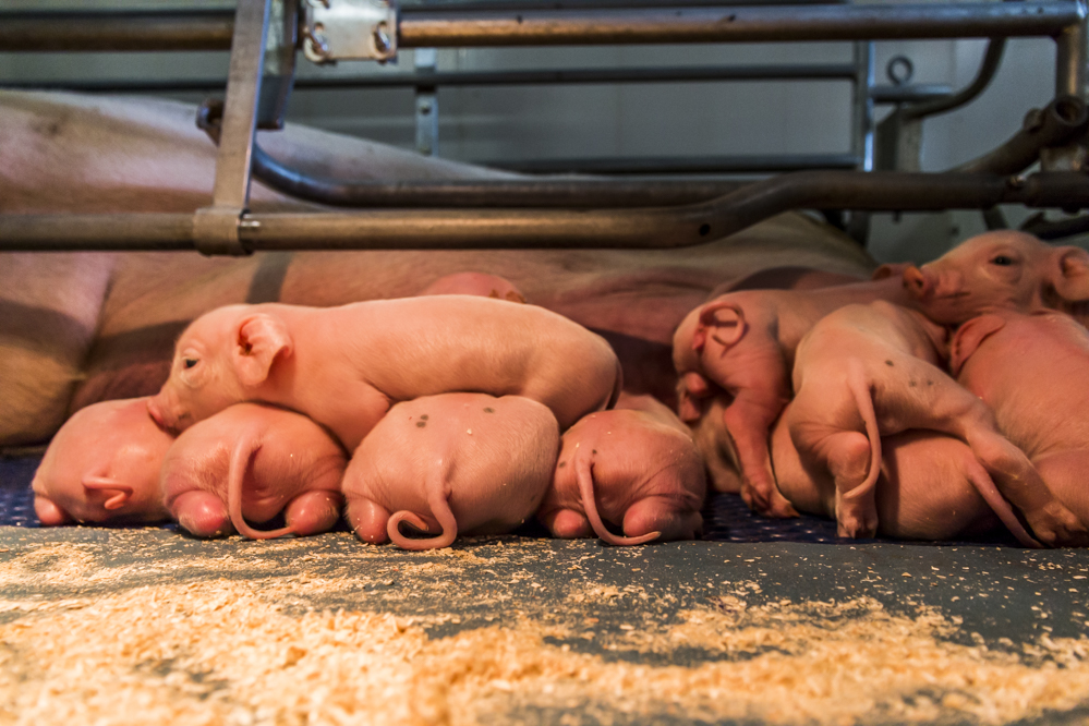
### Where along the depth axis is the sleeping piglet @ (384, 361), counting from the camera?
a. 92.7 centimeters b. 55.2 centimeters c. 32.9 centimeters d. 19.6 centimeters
b

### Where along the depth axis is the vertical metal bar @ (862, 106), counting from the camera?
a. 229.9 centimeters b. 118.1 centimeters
b

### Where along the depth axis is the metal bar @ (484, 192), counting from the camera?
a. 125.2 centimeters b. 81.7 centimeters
b

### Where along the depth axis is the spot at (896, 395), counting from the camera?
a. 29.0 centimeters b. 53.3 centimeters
b

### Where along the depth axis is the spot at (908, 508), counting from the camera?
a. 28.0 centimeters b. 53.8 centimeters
b

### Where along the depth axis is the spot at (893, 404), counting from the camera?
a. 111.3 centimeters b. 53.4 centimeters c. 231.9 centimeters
b

